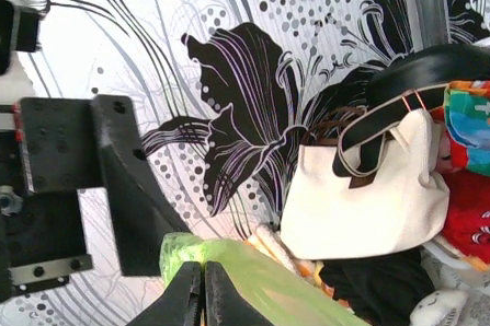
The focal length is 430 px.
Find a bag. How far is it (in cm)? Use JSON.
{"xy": [333, 220], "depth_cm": 72.8}
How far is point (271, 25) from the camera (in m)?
0.677
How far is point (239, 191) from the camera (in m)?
0.816
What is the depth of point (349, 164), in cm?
70.8
